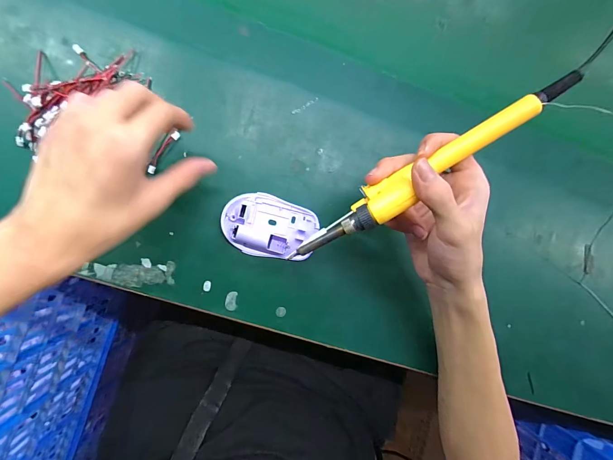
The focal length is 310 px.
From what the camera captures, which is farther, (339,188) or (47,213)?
(339,188)

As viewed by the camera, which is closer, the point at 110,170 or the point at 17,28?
the point at 110,170

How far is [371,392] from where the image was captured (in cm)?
43.5

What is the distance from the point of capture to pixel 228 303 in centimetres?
31.6

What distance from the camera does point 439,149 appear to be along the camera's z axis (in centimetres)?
23.8

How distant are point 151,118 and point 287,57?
0.177 meters

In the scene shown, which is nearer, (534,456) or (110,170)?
(110,170)

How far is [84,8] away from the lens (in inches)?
11.86

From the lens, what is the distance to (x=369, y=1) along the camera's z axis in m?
0.344

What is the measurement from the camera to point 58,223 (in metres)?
0.196

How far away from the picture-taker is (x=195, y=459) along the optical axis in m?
0.319

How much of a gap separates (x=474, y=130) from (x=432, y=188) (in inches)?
2.57

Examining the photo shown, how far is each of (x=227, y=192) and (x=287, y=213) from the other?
6.5 centimetres

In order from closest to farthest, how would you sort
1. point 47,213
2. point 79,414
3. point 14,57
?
point 47,213 → point 14,57 → point 79,414

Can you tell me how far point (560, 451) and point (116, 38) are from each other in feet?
2.561

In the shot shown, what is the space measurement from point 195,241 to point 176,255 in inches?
0.92

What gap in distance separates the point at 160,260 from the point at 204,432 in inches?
7.63

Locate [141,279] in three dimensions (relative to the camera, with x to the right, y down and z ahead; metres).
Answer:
(-0.165, 0.049, 0.307)

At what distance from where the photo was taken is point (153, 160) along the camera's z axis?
0.306 m

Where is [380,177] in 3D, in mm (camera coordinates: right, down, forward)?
(58, -41, 240)

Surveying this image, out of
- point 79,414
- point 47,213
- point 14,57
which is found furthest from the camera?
point 79,414

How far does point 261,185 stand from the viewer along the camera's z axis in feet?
1.068

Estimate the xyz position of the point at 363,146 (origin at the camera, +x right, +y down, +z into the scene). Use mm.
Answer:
(61, -90, 333)
